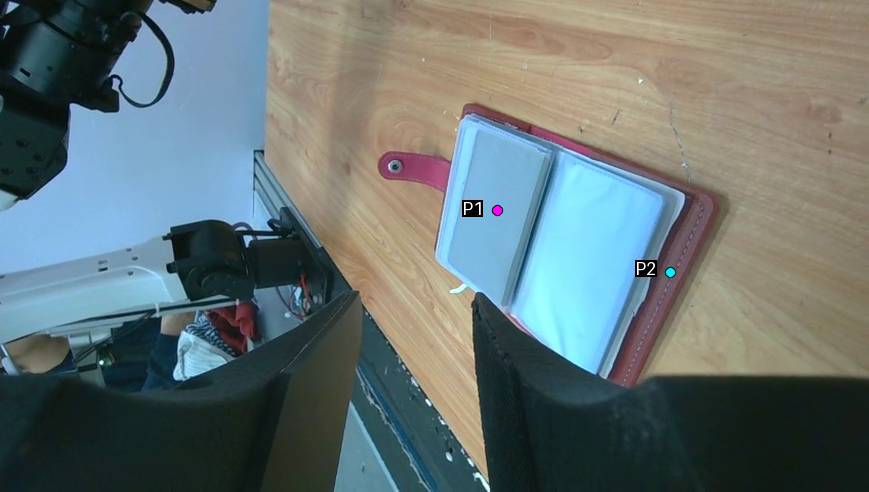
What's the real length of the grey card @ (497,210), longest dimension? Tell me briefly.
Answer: Based on the photo, the length of the grey card @ (497,210) is estimated at 89 mm.
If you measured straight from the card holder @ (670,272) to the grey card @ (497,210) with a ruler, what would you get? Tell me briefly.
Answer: distance from the card holder @ (670,272) to the grey card @ (497,210) is roughly 94 mm
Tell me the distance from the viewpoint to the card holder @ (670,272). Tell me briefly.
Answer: In camera coordinates, the card holder @ (670,272) has a depth of 170 mm.
